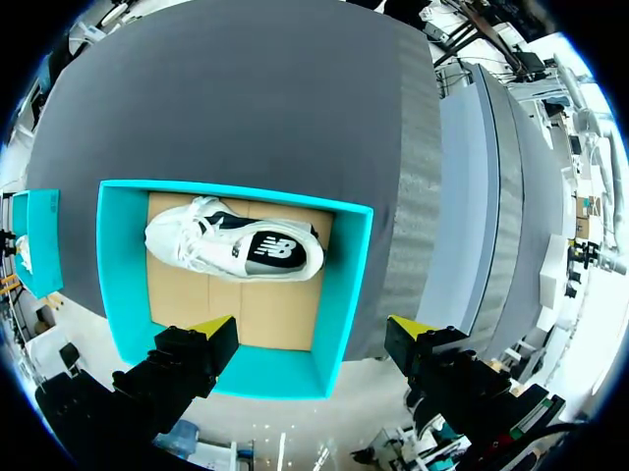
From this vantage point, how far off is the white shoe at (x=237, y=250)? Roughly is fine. The depth is 23 cm.
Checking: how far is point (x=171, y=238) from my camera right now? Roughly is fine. It's 25 cm away.
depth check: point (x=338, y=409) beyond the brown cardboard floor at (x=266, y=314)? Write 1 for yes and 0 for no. 1
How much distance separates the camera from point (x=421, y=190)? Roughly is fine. Close to 39 cm.
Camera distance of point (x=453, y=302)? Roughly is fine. About 63 cm.
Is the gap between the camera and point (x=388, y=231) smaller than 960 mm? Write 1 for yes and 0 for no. 1
